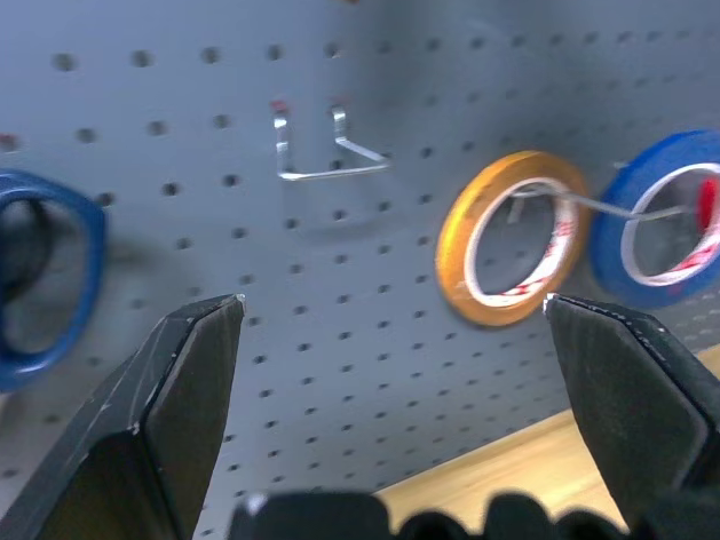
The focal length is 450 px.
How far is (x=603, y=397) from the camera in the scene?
84 mm

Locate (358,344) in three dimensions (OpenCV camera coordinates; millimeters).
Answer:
(-1, 47, 282)

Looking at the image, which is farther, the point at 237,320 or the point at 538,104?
the point at 538,104

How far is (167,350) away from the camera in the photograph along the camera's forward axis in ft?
0.24

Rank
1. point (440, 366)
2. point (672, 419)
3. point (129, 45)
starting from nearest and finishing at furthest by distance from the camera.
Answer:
point (672, 419) → point (129, 45) → point (440, 366)

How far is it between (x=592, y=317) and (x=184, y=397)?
0.08 m

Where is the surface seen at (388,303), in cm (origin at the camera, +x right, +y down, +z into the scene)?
(1.7, 2.1, 27.7)

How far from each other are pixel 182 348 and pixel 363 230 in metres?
0.18

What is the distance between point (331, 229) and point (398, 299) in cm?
6.6

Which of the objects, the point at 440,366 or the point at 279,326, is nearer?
the point at 279,326

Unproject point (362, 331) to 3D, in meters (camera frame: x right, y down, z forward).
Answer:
(0.001, 0.038, 0.278)

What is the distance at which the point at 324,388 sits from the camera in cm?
28.7

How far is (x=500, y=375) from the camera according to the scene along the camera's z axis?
352mm

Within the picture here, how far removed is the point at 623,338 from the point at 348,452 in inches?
10.75

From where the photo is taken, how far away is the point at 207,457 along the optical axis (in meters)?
0.08

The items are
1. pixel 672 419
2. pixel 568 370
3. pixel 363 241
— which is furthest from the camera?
pixel 363 241

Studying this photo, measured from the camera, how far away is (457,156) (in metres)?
0.25

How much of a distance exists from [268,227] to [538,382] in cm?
25.3

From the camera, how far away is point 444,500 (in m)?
0.31

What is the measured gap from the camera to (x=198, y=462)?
77 millimetres

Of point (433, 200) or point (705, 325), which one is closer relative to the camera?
point (433, 200)

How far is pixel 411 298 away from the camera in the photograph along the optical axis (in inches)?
11.09
